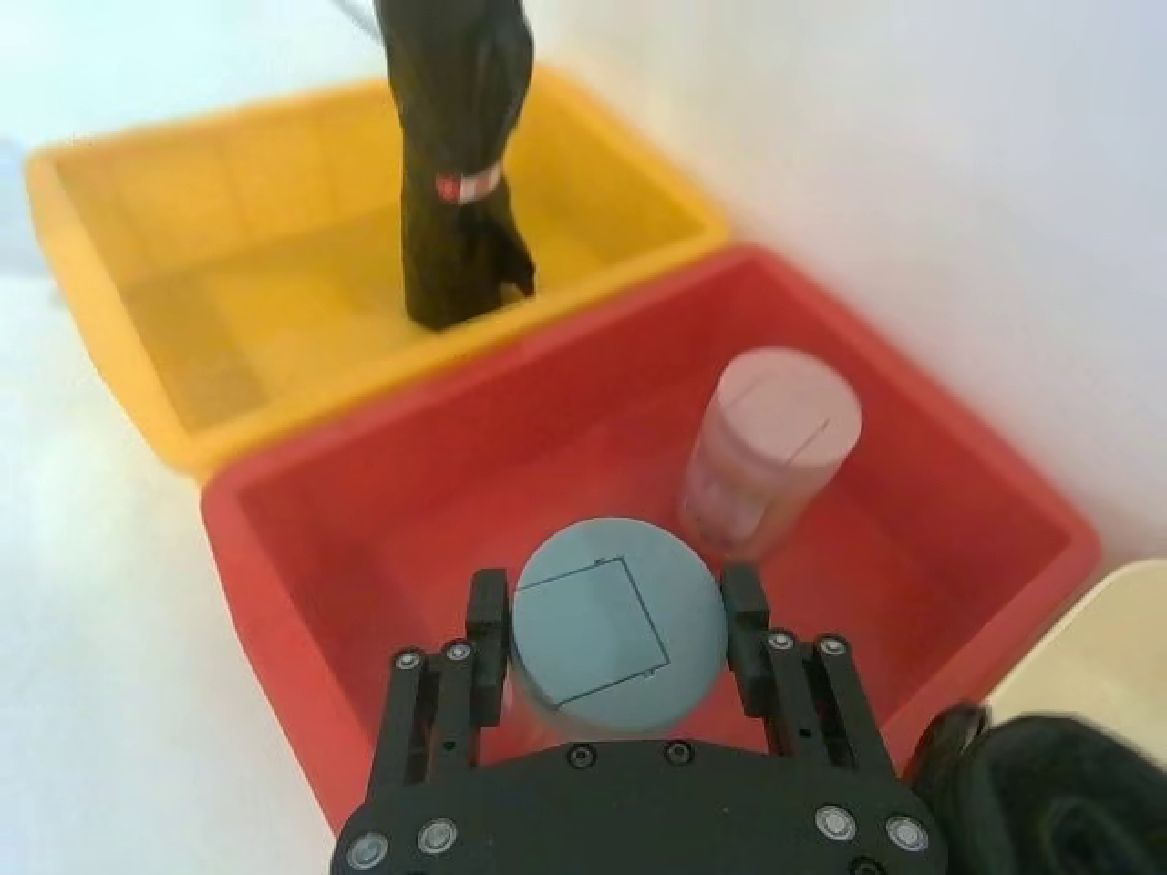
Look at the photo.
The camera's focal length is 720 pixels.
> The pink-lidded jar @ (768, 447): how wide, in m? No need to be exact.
I'd say 0.05 metres.
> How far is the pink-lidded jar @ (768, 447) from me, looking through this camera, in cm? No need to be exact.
23 centimetres from the camera.
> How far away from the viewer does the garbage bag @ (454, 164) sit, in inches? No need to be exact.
About 10 inches.
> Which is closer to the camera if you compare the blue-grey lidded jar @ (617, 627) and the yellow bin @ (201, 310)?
The blue-grey lidded jar, by the look of it.
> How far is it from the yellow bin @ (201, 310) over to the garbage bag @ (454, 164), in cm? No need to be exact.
I'd say 16 centimetres.
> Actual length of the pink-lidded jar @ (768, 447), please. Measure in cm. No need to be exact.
It comes to about 8 centimetres.
